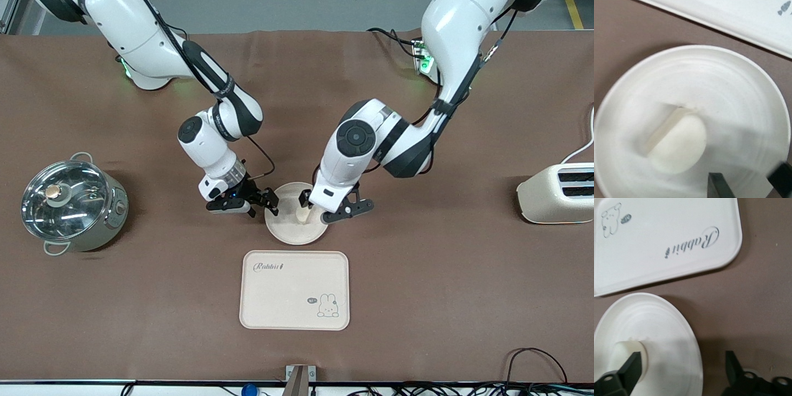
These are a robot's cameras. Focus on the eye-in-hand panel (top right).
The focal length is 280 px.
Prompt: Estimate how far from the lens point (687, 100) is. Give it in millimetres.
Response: 288 mm.

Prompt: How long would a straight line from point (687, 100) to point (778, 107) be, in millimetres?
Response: 89 mm.

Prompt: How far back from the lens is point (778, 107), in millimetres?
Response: 294 mm.

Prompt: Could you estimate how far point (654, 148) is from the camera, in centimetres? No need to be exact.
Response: 28 cm.

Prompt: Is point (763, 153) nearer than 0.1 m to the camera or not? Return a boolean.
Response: False

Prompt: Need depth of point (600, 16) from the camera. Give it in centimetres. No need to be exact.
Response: 25 cm.

